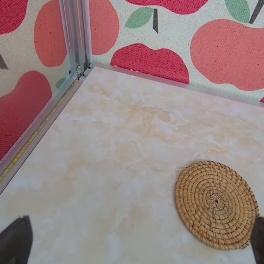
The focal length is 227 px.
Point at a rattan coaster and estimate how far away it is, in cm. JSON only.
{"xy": [216, 205], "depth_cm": 29.1}
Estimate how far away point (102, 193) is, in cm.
29.5
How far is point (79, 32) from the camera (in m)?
0.47
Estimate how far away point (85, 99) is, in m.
0.42
